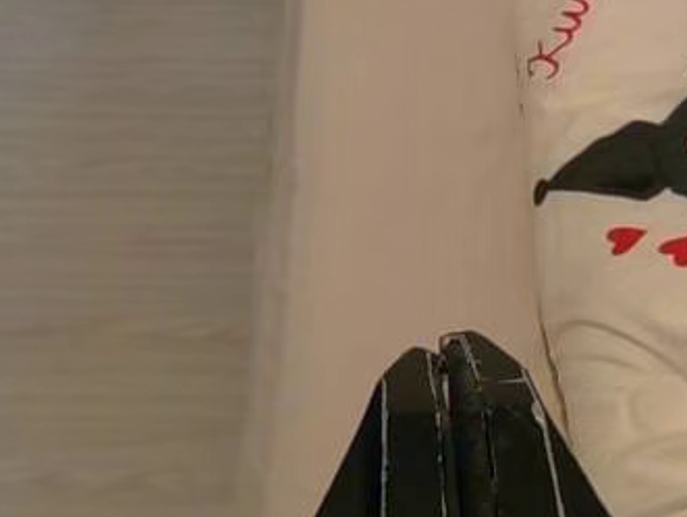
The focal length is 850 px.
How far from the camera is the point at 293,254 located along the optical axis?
0.600 metres

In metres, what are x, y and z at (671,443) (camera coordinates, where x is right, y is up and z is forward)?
(0.165, -0.093, 0.417)

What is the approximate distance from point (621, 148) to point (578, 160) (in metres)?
0.028

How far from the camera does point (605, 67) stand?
0.581m

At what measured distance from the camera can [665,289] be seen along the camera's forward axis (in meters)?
0.467

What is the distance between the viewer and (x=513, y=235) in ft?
1.871

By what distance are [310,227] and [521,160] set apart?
15.8 centimetres

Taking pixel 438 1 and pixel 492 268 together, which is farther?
pixel 438 1

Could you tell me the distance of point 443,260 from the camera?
564 millimetres

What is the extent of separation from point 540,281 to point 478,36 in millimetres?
246

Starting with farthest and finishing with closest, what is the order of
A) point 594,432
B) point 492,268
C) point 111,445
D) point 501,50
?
point 111,445, point 501,50, point 492,268, point 594,432

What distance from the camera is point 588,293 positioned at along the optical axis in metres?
0.492

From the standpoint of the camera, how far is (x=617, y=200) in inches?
20.25

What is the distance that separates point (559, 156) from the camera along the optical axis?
1.837ft

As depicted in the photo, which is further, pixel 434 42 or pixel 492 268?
pixel 434 42

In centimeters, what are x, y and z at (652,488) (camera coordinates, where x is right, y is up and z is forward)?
(15.2, -11.4, 40.9)

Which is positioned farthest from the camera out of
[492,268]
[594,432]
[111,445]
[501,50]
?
[111,445]

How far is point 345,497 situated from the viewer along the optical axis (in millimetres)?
83

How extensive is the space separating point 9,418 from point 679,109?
75.9 centimetres

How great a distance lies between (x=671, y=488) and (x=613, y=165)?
213mm

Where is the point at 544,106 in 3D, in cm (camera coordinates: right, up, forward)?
(14.0, 10.4, 58.8)

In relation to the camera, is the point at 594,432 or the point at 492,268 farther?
the point at 492,268

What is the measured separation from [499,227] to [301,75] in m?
0.216
